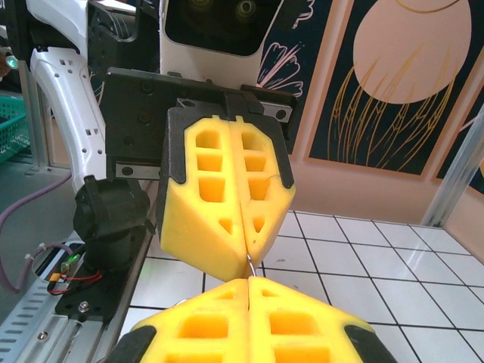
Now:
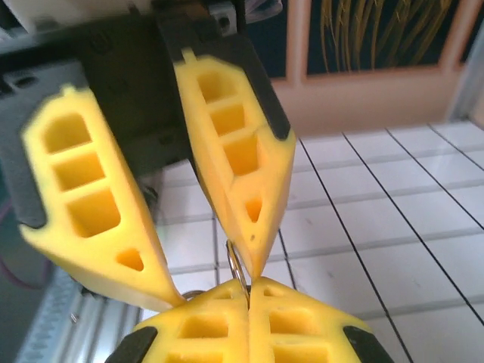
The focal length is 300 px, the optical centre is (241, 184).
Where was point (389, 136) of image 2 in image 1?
[373, 224]
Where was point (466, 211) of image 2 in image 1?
[438, 305]
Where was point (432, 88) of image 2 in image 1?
[412, 192]
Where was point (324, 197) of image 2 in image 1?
[310, 265]
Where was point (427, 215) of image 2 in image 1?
[404, 301]
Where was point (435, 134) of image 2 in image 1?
[412, 232]
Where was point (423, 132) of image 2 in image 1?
[402, 227]
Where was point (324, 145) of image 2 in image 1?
[314, 219]
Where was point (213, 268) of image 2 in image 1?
hidden
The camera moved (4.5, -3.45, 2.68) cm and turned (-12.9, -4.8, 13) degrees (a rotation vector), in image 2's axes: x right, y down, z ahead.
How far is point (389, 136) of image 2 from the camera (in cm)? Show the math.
Match in image 1: (373, 224)
Lens distortion: small
With the camera's turn undone = (373, 224) rotated by (12.9, 4.8, -13) degrees = (403, 122)
Disparity in x = 403 - 389 = 14 px
Pixels from centre = 403 - 241 = 162 px
Depth = (focal length * move right - pixels from centre * move ahead) / disparity = (300 * 4.5 - 162 * 2.68) / 14 = (1350 - 434.16) / 14 = 915.84 / 14 = 65.4 cm
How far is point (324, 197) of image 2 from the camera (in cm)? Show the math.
Match in image 1: (310, 265)
Lens distortion: small
With the camera's turn undone = (310, 265) rotated by (12.9, 4.8, -13) degrees = (343, 177)
Disparity in y = 177 - 197 = -20 px
Pixels from centre = 177 - 184 = -7 px
Depth = (focal length * move down - pixels from centre * move ahead) / disparity = (300 * (-3.45) - (-7) * 2.68) / (-20) = (-1035 - (-18.76)) / (-20) = -1016.24 / (-20) = 50.8 cm
